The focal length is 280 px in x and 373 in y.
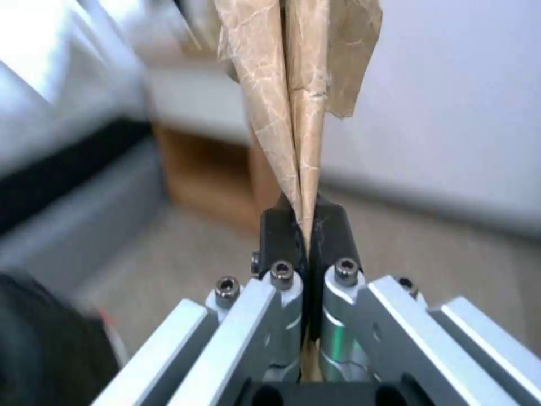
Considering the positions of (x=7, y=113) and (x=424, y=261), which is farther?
(x=424, y=261)

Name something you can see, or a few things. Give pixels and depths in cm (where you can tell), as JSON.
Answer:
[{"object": "paper", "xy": [293, 96]}, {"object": "wooden nightstand", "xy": [209, 180], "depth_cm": 106.0}]

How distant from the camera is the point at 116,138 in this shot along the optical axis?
836 millimetres

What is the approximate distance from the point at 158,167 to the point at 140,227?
0.538 feet

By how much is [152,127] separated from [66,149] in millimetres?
281

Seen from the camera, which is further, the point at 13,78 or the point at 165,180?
the point at 165,180

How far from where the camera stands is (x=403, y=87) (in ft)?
2.657

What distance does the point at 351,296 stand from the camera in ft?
0.284

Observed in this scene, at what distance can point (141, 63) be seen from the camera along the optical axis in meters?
0.824

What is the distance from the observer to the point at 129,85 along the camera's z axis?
2.575 ft

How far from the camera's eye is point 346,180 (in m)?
1.009

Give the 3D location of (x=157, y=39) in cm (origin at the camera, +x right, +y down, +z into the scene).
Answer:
(-39.7, -42.7, 93.5)

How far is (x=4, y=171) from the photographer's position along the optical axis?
0.605m

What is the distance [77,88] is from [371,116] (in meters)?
0.822

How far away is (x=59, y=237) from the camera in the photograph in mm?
690

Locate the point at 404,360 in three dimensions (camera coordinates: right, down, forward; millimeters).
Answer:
(32, 29, 68)

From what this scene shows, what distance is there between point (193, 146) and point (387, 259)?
73.6 centimetres
